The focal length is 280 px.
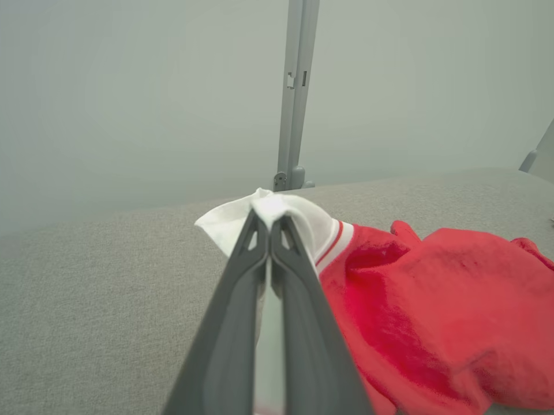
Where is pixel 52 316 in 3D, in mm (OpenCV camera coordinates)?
(-225, 110, 266)

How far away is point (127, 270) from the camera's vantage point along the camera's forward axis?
0.316m

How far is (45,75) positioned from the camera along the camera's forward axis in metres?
0.487

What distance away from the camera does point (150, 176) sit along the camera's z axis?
2.202 ft

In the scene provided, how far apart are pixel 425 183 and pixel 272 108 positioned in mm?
369

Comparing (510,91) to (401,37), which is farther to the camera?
(510,91)

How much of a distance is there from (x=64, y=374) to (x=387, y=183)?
52.9 centimetres

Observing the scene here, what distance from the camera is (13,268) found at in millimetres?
313

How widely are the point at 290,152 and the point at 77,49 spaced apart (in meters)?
0.518

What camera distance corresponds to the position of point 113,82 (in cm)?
53.1

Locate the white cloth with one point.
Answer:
[310,221]

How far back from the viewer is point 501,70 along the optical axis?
2.690 ft

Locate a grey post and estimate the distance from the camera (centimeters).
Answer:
[294, 93], 67.6 centimeters

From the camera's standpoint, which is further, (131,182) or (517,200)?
(131,182)

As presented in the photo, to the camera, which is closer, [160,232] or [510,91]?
[160,232]

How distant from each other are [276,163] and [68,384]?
0.628 metres

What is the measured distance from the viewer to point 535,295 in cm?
28.0

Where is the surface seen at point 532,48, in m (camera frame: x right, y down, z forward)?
(0.740, -0.459, 0.807)

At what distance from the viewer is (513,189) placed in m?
0.549
